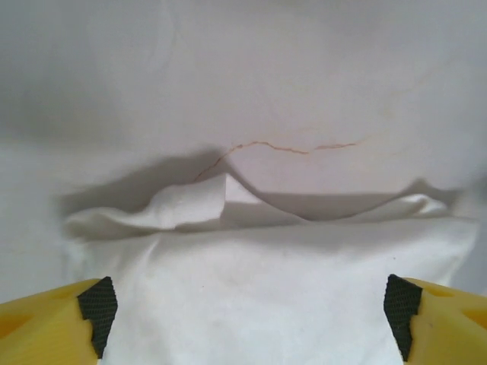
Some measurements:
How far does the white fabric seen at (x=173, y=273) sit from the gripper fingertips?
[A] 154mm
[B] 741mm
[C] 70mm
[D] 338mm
[C] 70mm
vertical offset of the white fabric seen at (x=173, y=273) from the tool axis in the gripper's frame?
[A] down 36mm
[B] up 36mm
[A] down 36mm
